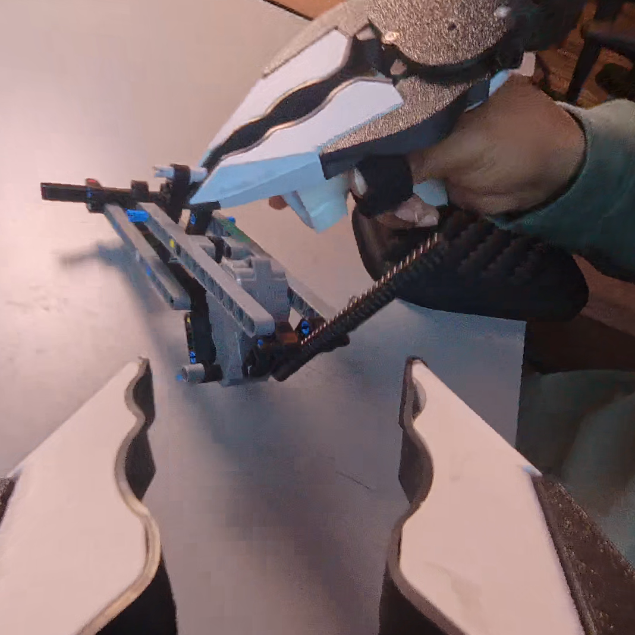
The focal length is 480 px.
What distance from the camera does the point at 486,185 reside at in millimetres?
284

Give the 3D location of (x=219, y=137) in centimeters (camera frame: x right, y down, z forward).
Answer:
(-4.7, -7.9, 24.2)

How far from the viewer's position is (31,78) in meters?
0.405

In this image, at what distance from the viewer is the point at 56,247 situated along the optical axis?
28.8cm

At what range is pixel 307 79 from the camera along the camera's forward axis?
24.4 cm

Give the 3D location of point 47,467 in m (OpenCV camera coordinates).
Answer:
(-0.052, 0.029, 0.085)

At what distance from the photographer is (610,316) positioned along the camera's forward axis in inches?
68.98

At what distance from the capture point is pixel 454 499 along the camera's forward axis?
0.271 feet

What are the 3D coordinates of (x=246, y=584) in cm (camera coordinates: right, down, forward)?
(-3.0, 11.4, 18.2)

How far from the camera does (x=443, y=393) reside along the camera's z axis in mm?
118

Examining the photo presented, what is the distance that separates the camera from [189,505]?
0.200 m

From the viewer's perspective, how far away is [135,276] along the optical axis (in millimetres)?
290
